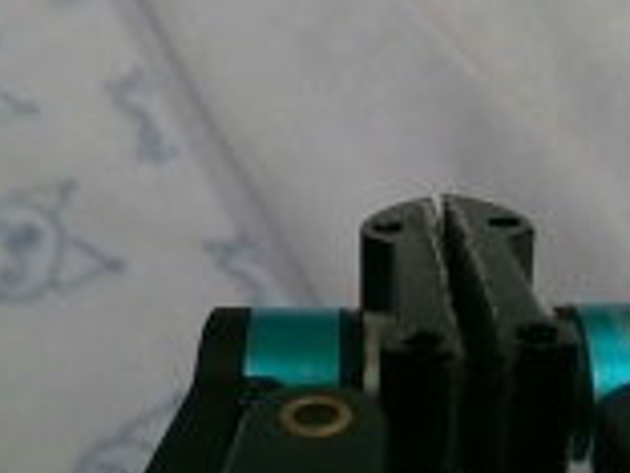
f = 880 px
Which is closer to the camera if you compare the surface at (58, 147) and the surface at (422, 398)? The surface at (422, 398).
Which is the closer of the two, the surface at (191, 74) or the surface at (2, 470)? The surface at (2, 470).
I want the one farther from the camera, the surface at (139, 42) or the surface at (333, 276). The surface at (139, 42).
What distance separates the surface at (276, 119) from the camera? No need to be exact. ~18 cm.
